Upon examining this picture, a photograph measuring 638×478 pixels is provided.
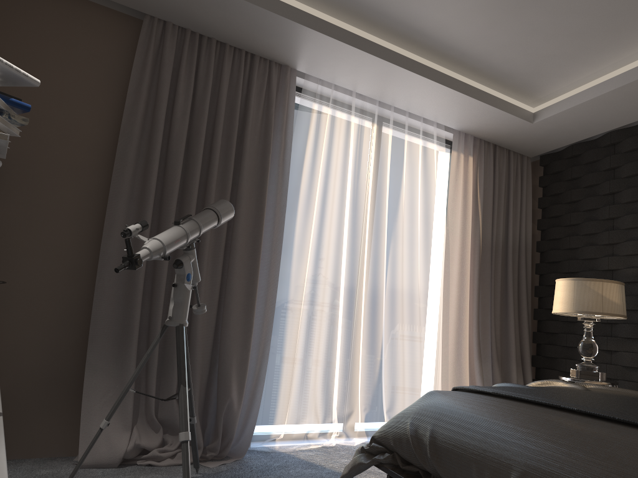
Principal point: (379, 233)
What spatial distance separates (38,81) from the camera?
6.78 feet

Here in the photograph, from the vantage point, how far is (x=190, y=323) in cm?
312

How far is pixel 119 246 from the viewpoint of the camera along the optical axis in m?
3.02

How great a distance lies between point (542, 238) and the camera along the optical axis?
4886 millimetres

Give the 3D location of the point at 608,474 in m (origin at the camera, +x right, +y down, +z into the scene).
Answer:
(0.57, 0.60, 1.37)

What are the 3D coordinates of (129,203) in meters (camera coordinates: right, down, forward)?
(-1.40, -0.17, 3.08)

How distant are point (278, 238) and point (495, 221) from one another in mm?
2053

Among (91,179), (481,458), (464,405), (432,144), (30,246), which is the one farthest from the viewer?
(432,144)

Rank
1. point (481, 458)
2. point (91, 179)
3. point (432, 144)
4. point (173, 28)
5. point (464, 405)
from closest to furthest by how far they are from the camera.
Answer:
point (481, 458) → point (464, 405) → point (91, 179) → point (173, 28) → point (432, 144)

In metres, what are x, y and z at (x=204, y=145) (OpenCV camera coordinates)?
(-1.08, -0.54, 3.38)

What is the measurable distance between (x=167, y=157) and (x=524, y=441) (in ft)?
8.28

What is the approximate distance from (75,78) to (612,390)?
3.18m

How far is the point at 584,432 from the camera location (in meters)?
1.58

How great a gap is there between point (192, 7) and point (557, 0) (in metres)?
2.05

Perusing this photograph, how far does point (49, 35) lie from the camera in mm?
3000

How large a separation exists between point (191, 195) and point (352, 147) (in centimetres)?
125

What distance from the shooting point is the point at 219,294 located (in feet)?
10.6

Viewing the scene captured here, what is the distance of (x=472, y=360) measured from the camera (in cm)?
440

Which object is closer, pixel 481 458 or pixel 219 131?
pixel 481 458

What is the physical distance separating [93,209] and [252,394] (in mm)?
1400

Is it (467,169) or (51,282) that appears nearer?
(51,282)

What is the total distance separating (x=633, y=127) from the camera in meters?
4.16

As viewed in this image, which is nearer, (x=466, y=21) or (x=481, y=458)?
(x=481, y=458)
